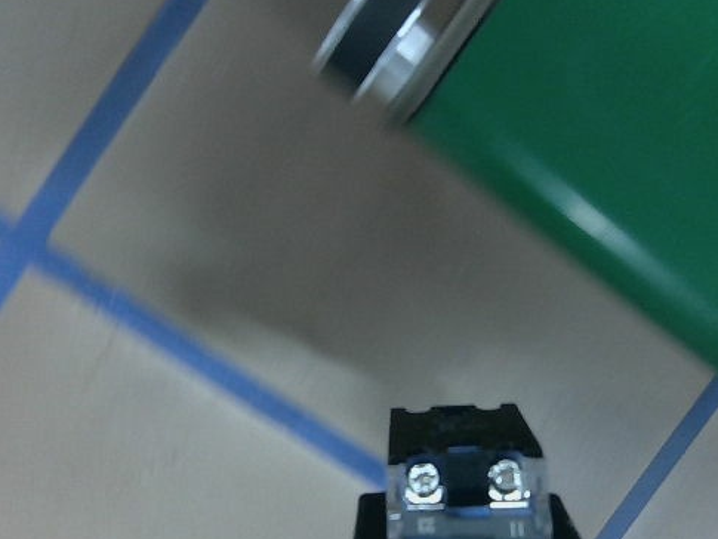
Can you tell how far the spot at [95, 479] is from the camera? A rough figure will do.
around 10 inches
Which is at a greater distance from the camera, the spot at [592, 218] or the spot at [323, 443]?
the spot at [323, 443]
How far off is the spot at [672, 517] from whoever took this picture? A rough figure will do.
around 11 inches
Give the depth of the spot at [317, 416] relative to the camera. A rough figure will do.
around 10 inches
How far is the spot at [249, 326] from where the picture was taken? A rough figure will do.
around 10 inches
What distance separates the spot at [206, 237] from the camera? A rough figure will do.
around 9 inches
